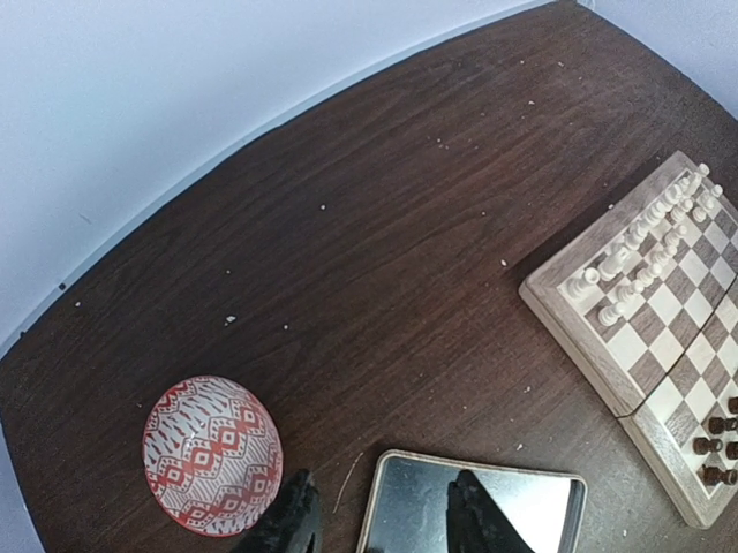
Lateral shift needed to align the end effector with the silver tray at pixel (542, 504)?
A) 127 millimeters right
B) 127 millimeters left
A
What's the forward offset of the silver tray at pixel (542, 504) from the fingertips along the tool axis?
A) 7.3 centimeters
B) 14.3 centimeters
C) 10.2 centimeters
C
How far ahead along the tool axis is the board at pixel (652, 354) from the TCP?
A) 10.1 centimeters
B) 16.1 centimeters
B
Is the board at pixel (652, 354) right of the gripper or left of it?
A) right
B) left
A
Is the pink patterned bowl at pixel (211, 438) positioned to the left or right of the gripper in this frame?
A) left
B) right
A
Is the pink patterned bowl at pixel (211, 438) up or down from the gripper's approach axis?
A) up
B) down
B
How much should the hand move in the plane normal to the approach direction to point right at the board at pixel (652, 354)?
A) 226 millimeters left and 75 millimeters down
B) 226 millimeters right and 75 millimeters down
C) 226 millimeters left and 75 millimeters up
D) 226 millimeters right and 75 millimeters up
B
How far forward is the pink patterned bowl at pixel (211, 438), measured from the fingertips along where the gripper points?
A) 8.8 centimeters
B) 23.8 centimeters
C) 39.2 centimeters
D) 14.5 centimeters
D
